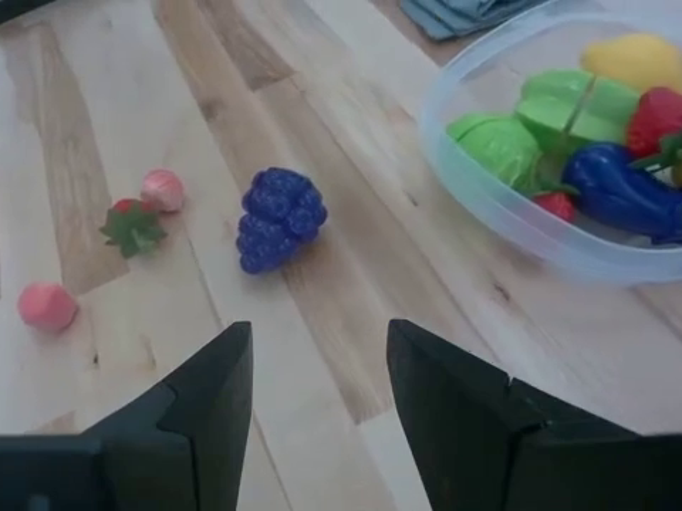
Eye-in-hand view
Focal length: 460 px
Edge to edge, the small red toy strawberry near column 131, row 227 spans 3 cm.
